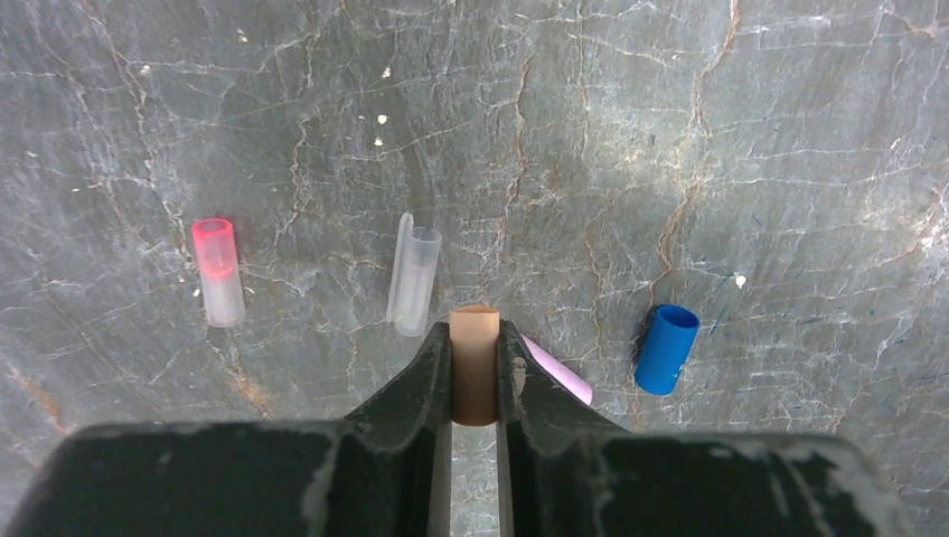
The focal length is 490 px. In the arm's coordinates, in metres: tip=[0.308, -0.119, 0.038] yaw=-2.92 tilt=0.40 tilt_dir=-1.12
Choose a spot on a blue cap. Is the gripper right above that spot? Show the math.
Blue cap: at (674, 329)
Where the gripper would land: (484, 283)
Gap right in the picture ≈ 0.066 m
Gap up in the picture ≈ -0.009 m
Picture right, in the arm's axes = (cos(yaw), sin(yaw)) = (cos(-2.92), sin(-2.92)) = (-0.976, -0.220)
Picture up, in the arm's axes = (-sin(yaw), cos(yaw)) = (0.220, -0.976)
Move = gap right × picture right + gap up × picture up = 0.066 × (-0.976, -0.220) + (-0.009) × (0.220, -0.976) = (-0.066, -0.006) m
Target = tip + move = (0.308, -0.119) + (-0.066, -0.006) = (0.242, -0.125) m
Length of the move = √((-0.066)² + (-0.006)²) = 0.066 m
Lined up (within 0.02 m)? 0.066 ≥ 0.02, so no
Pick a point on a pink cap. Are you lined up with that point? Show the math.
Pink cap: at (212, 229)
Where the gripper would land: (484, 283)
Gap right in the picture ≈ -0.090 m
Gap up in the picture ≈ 0.023 m
Picture right, in the arm's axes = (cos(yaw), sin(yaw)) = (cos(-2.92), sin(-2.92)) = (-0.976, -0.220)
Picture up, in the arm's axes = (-sin(yaw), cos(yaw)) = (0.220, -0.976)
Move = gap right × picture right + gap up × picture up = -0.090 × (-0.976, -0.220) + 0.023 × (0.220, -0.976) = (0.093, -0.003) m
Target = tip + move = (0.308, -0.119) + (0.093, -0.003) = (0.401, -0.122) m
Length of the move = √(0.093² + (-0.003)²) = 0.093 m
Lined up (within 0.02 m)? 0.093 ≥ 0.02, so no
